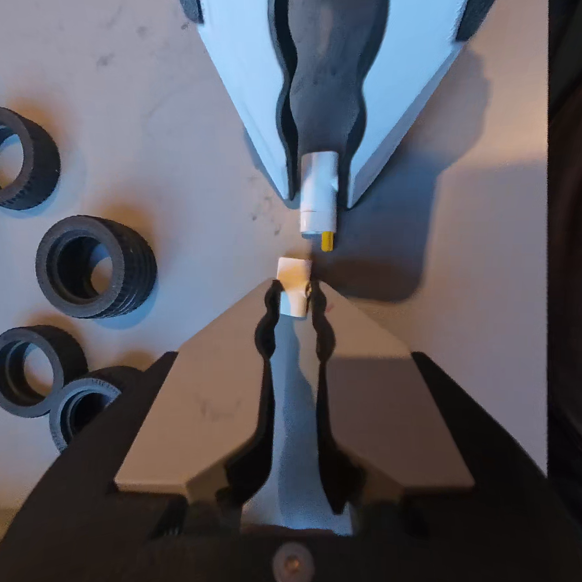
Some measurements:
Point x=381, y=222 is at a depth of 6.0 in.
Of point x=7, y=434 and point x=310, y=158, the one with the larger depth is point x=7, y=434.
Between point x=532, y=141 and point x=328, y=354, the greater distance from the camera belongs to point x=532, y=141.
Going straight from point x=532, y=141 to point x=381, y=222 covers 2.5 in.
Measured from the camera, point x=223, y=104 is 6.4 in away.
The estimated distance from point x=122, y=278 to point x=328, y=354 is 3.7 in.
Looking through the camera, point x=122, y=278 is about 5.8 in away.
